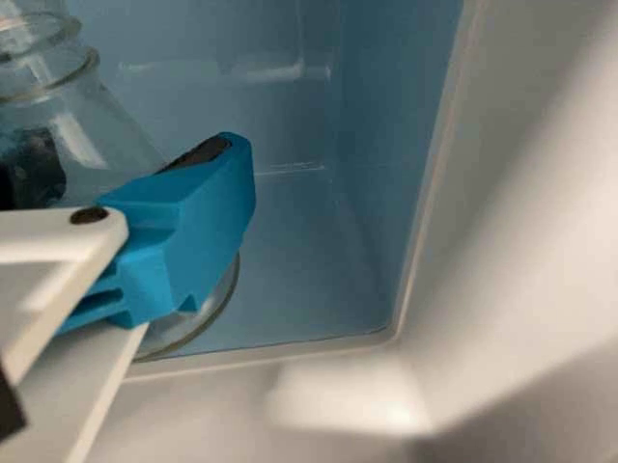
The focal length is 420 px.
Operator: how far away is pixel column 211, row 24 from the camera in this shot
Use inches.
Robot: The camera is 8.3 in from pixel column 211, row 24.
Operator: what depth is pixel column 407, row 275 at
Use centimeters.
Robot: Maybe 16.2 cm.
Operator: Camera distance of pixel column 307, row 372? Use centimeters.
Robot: That's 17.7 cm.
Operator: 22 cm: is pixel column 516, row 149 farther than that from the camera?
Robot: no
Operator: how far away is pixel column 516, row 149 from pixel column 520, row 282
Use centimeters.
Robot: Best guess: 3.0 cm.
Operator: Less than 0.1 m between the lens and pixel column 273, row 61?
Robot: no
